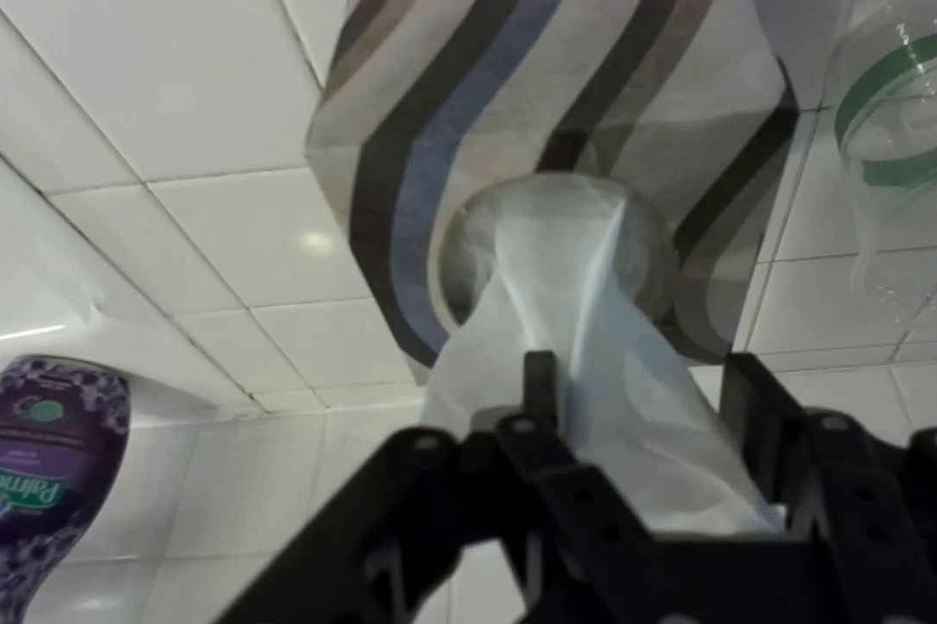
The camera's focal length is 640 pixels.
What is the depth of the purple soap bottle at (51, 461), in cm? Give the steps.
True size ≈ 14.4 cm
Endpoints: (51, 356), (51, 572)
Size in pixels = 572 - 356 = 216 px
Depth = focal length · true size / size in pixels = 640 · 14.4 / 216 = 42.7 cm
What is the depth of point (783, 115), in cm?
14.3
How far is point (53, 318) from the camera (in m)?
0.423
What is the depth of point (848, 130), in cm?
25.0
